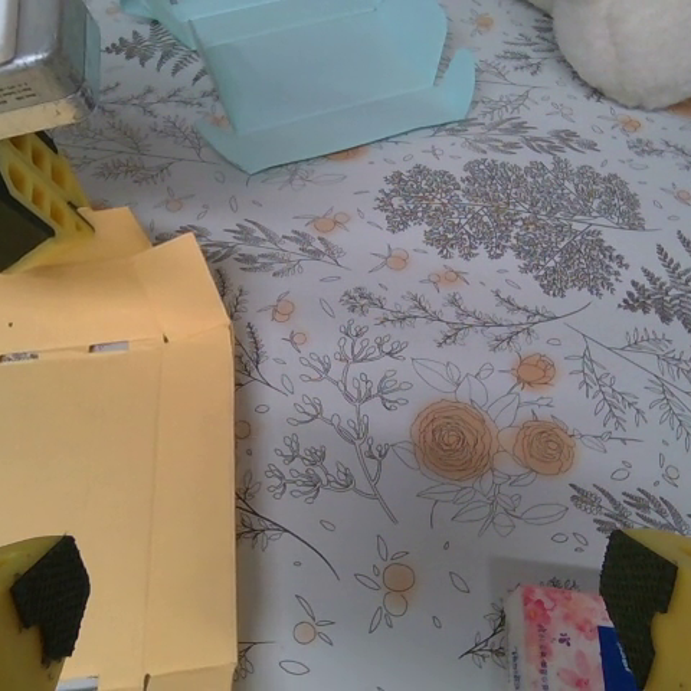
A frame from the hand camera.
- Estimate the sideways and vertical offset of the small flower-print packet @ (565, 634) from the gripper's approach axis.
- Shift 78 mm right and 100 mm down.
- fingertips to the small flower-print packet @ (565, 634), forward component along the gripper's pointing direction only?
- It's 62 mm.
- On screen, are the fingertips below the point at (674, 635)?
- No.
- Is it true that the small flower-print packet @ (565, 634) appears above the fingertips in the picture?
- No.
